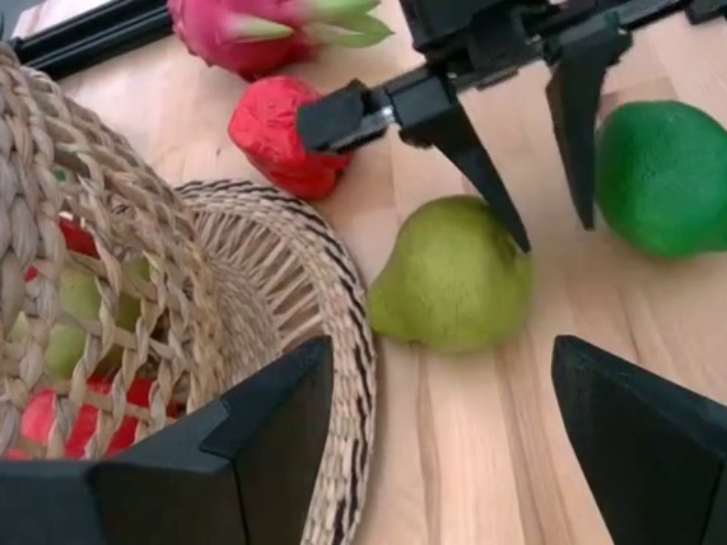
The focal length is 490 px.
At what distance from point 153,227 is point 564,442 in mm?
224

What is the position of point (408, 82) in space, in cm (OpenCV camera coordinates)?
(1.9, -8.0, 20.7)

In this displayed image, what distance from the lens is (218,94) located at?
0.47 meters

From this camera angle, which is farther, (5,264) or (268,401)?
(5,264)

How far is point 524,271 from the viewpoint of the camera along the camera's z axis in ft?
0.76

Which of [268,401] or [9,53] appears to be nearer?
[268,401]

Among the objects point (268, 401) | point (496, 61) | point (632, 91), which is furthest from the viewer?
point (632, 91)

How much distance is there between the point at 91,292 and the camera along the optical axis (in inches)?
7.79

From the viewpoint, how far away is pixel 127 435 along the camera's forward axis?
205 mm

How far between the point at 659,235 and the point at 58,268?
0.25 metres

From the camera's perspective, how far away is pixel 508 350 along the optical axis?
26.4 cm

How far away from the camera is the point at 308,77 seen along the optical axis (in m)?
0.42

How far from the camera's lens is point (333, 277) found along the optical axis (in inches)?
12.63

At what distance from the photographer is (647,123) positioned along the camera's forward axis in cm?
22.5

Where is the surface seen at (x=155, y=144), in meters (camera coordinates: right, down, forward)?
(-0.193, -0.119, 0.470)

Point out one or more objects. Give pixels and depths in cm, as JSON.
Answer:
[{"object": "bright green lime", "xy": [671, 179], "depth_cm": 21.2}, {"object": "yellow-green pear", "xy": [450, 279], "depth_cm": 22.4}]

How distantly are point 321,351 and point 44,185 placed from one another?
14.6cm

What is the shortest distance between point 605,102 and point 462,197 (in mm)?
143
